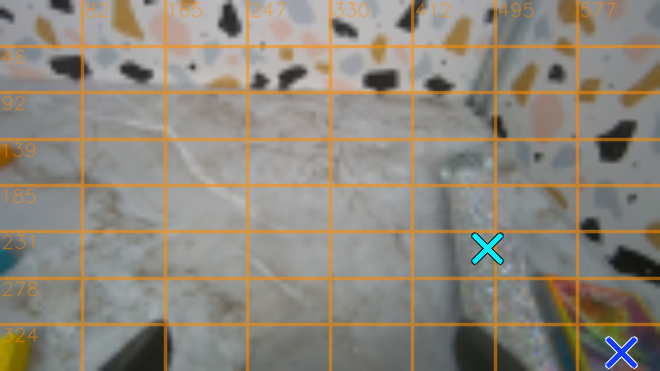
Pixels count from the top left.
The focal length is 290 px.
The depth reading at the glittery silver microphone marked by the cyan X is twenty centimetres.
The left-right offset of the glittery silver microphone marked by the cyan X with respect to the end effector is twelve centimetres to the right.
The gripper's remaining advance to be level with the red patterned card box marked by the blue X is four centimetres.
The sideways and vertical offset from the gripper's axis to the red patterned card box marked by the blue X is eighteen centimetres to the right and seven centimetres down.
